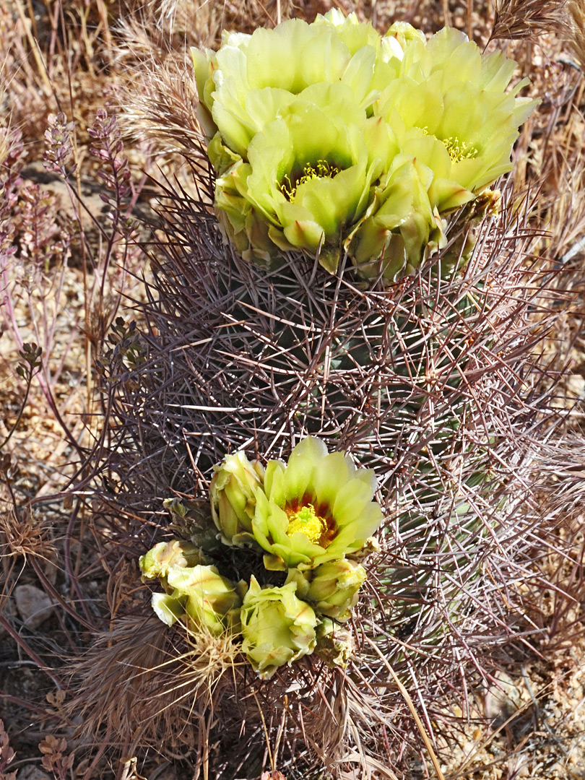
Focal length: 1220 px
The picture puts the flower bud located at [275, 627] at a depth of 0.464m.
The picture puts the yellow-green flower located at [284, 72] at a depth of 0.506m.
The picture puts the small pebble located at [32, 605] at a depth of 0.692m.
